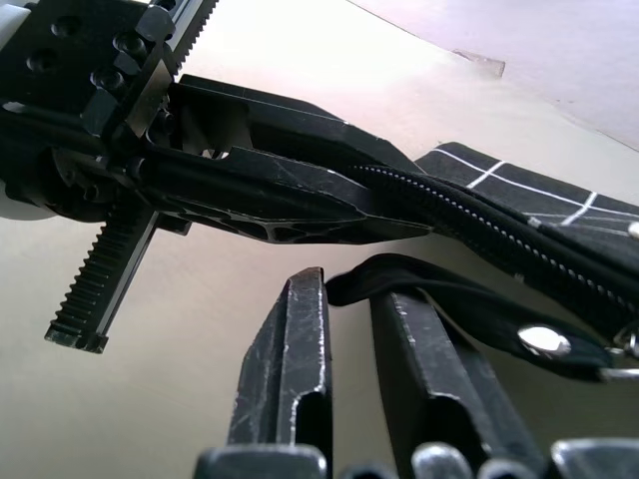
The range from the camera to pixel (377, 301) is 8 centimeters.
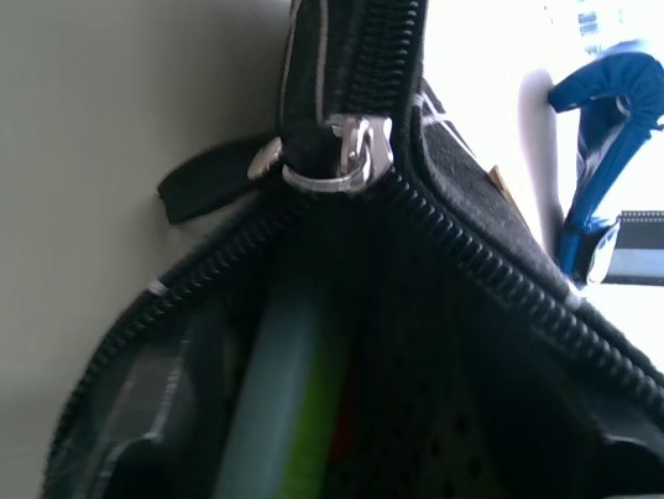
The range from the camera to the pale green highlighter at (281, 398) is 8 centimeters.
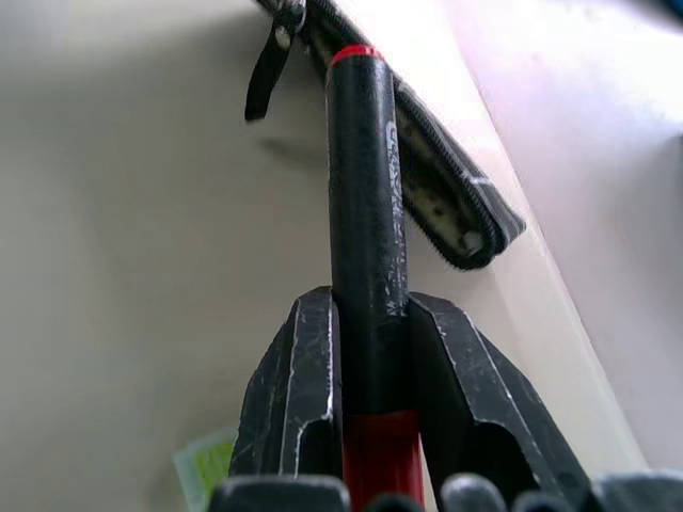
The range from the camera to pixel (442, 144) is 17 centimeters.
